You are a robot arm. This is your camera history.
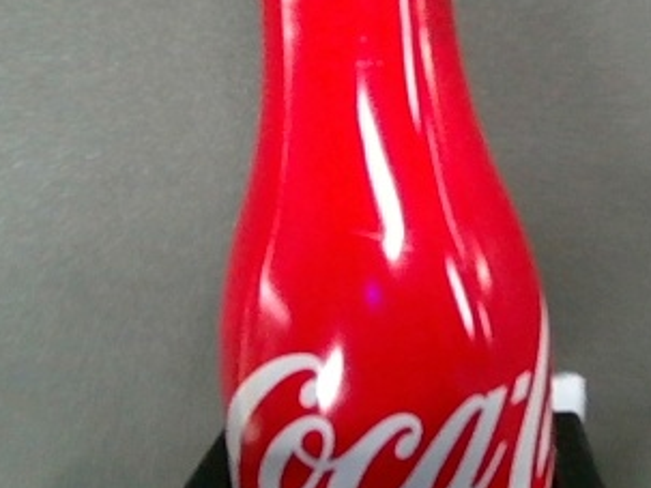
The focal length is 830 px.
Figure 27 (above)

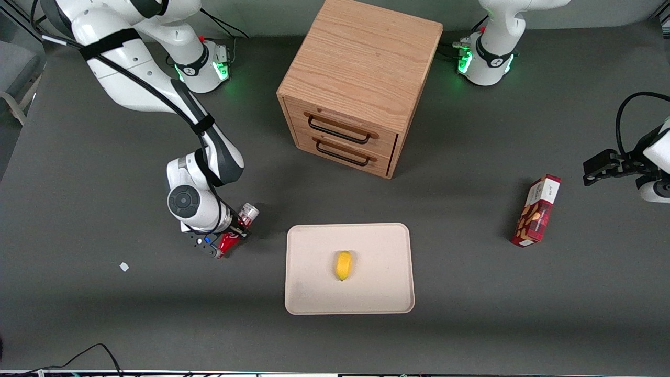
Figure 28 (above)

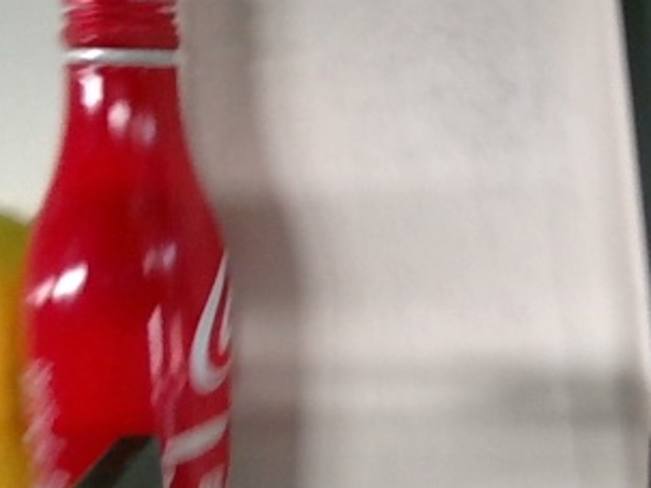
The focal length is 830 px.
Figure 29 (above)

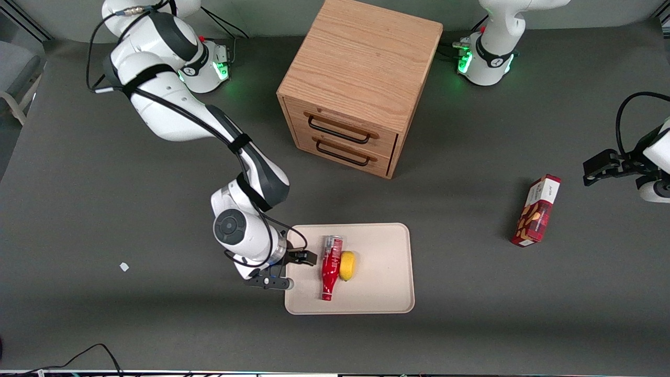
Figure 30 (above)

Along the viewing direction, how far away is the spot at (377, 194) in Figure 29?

23.9 cm

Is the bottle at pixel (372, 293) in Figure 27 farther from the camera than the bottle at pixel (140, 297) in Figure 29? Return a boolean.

false

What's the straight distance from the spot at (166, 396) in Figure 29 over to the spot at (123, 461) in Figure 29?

7.9 cm

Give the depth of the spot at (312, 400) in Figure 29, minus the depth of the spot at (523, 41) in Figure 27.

10.8 cm

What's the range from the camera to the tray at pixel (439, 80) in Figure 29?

22.8 cm

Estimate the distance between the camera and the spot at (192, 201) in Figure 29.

22.6 cm

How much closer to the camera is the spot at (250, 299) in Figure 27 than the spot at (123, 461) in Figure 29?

2.1 cm

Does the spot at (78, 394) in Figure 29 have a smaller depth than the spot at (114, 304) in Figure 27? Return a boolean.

false

